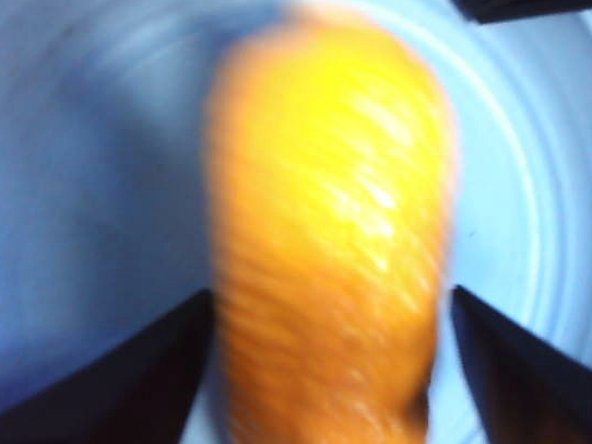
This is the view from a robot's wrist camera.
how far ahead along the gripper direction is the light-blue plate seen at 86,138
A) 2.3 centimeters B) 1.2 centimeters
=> A
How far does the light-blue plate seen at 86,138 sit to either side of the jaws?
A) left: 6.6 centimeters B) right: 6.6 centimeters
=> A
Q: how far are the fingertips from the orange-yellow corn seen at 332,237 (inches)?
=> 0.9 inches.
